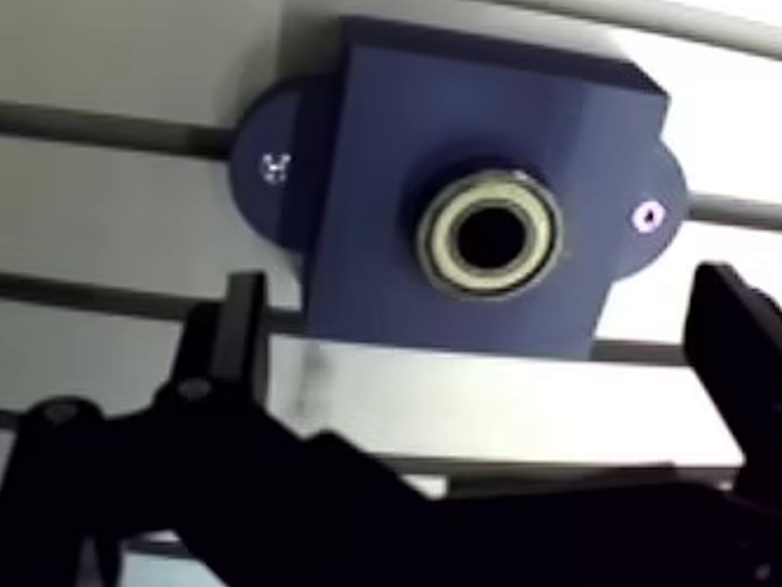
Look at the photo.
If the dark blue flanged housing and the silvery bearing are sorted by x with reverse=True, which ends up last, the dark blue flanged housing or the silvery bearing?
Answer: the dark blue flanged housing
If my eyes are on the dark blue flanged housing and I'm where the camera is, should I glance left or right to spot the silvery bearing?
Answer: right
